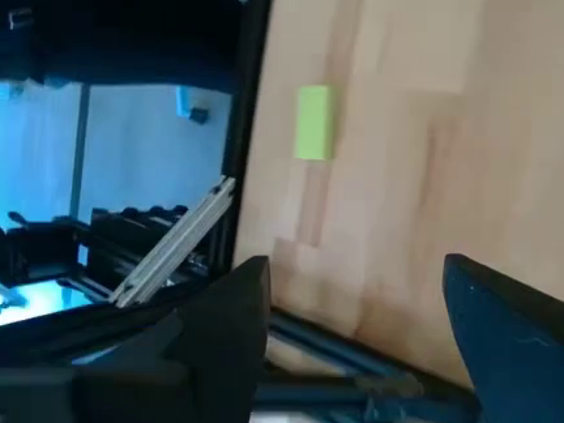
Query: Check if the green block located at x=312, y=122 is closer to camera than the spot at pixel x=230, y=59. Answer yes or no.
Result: yes
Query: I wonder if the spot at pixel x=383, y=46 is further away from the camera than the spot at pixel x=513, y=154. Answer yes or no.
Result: yes
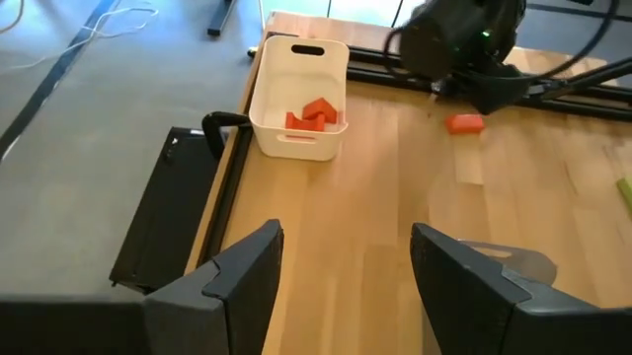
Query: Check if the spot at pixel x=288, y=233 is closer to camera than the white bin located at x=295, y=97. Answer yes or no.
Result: yes
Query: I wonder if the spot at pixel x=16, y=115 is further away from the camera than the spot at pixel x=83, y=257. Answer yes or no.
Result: yes
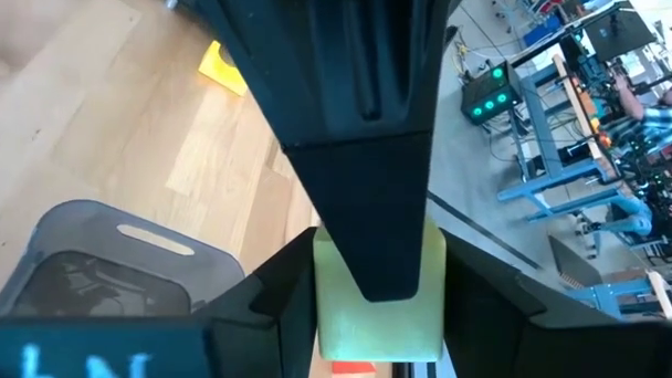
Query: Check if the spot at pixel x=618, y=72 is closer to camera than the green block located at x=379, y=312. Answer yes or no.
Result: no
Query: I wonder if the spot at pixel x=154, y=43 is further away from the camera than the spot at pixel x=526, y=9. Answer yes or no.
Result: no
